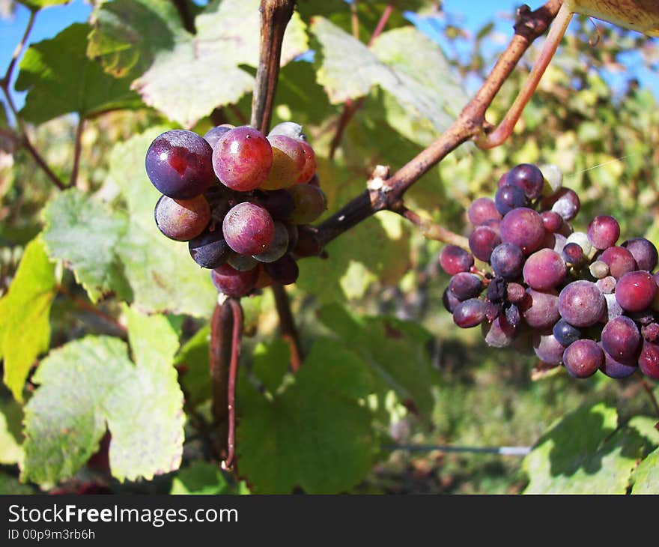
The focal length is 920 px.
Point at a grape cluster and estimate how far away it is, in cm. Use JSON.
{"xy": [237, 200], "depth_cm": 22.5}
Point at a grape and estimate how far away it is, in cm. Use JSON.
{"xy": [180, 164], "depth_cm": 21.1}
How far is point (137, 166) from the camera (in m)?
0.340
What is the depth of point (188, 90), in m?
0.293
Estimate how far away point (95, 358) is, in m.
0.336
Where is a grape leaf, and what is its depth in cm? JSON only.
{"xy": [149, 246], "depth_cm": 31.7}
